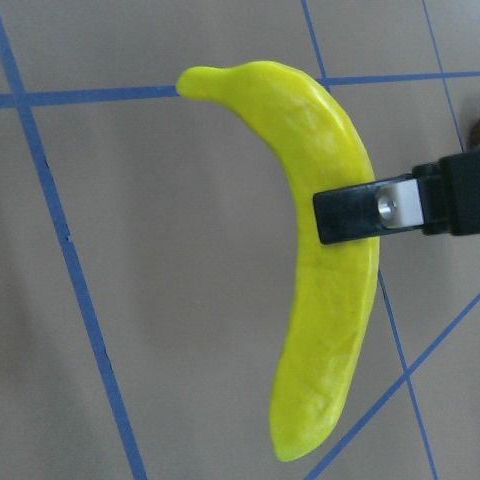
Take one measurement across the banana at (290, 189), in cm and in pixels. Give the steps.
Physical span: about 15.8 cm
Edges: (256, 62), (346, 396)
Apparent span = sqrt((346 - 256)^2 + (396 - 62)^2) = 346 px
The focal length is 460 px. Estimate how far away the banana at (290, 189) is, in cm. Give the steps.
Distance from the camera = focal length * physical span / apparent span = 460 * 15.8 / 346 = 21.0 cm
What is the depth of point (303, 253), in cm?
21.0
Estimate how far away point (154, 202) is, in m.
0.384
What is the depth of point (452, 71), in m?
0.885
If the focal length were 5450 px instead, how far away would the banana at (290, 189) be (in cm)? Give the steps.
Distance from the camera = focal length * physical span / apparent span = 5450 * 15.8 / 346 = 248.9 cm
